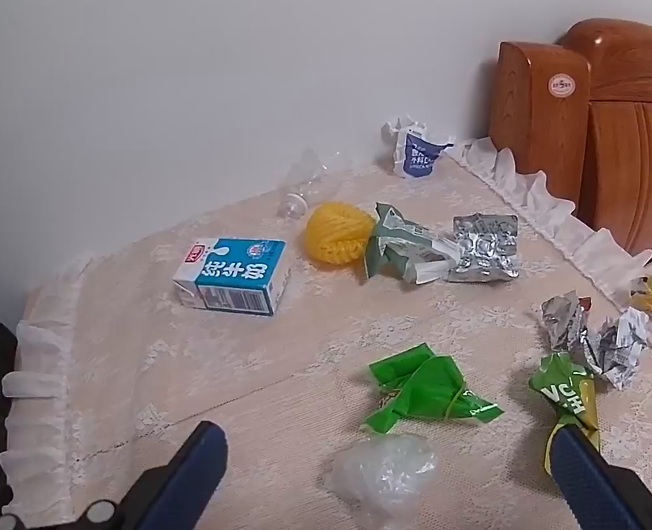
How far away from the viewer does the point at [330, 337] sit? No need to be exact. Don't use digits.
thirty-five centimetres
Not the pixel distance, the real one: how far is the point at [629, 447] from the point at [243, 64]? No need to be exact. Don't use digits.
fifty-six centimetres
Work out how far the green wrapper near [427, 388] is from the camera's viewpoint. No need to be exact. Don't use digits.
twenty-seven centimetres
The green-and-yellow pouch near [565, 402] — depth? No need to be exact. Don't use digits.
twenty-three centimetres
